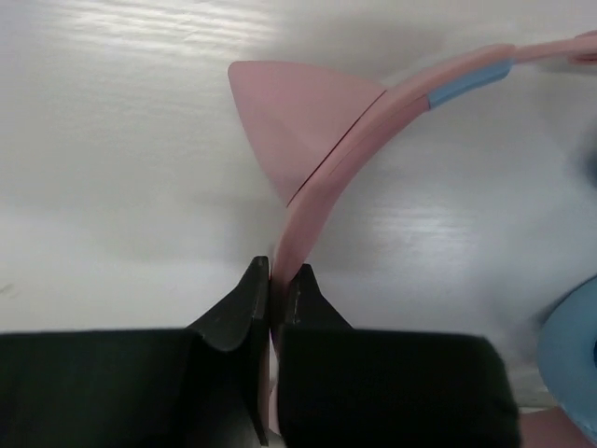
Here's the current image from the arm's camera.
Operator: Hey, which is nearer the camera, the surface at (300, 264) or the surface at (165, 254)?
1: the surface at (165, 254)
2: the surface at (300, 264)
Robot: 2
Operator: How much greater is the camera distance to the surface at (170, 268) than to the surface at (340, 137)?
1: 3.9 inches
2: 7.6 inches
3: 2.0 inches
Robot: 3
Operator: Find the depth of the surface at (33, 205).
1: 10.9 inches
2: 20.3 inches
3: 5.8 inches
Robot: 3
